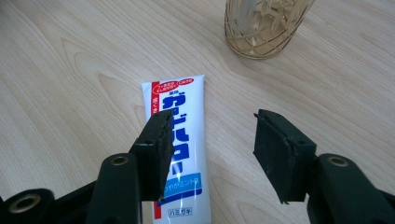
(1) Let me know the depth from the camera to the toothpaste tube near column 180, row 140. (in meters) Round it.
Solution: ~0.15 m
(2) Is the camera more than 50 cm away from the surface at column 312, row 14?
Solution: no
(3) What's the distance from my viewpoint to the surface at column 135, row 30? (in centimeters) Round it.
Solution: ~23 cm
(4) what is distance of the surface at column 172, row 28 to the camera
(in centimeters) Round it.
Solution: ~23 cm
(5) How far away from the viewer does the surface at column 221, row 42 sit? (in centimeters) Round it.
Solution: ~22 cm
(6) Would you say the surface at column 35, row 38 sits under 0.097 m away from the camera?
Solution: no
